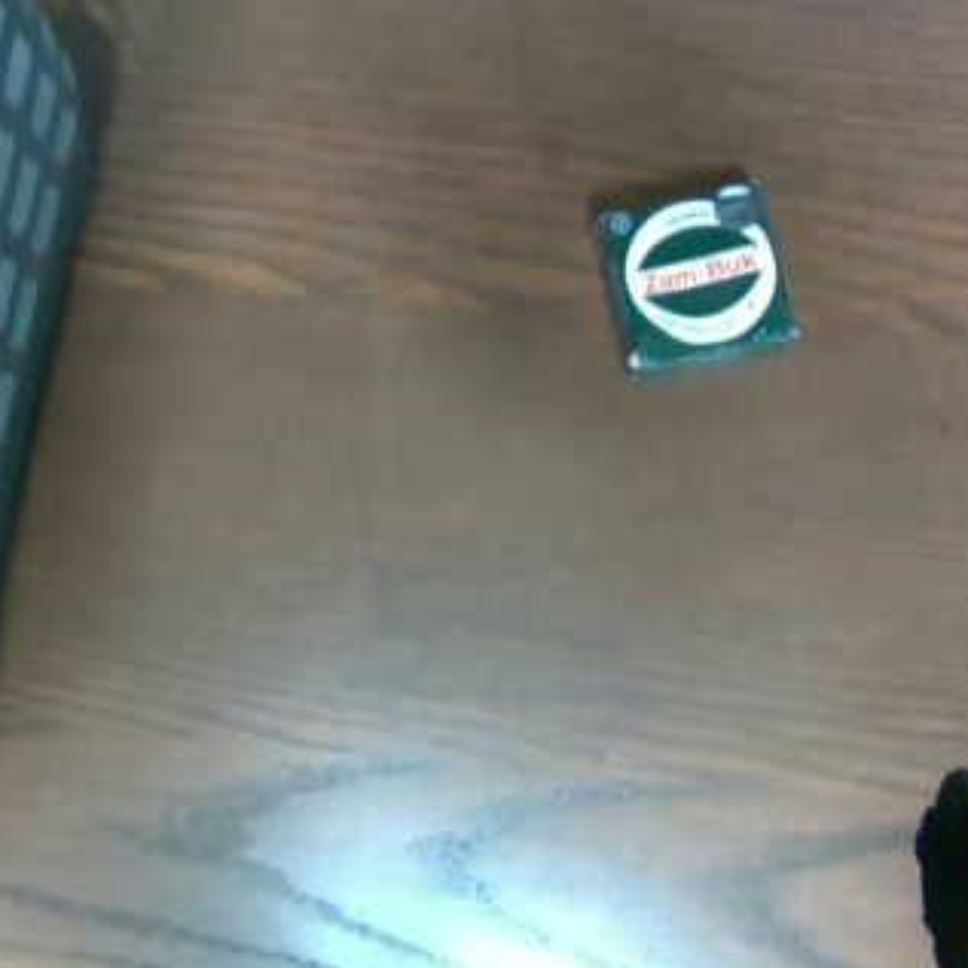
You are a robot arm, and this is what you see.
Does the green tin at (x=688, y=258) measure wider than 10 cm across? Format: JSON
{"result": false}

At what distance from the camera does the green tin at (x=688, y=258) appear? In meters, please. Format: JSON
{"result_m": 0.376}

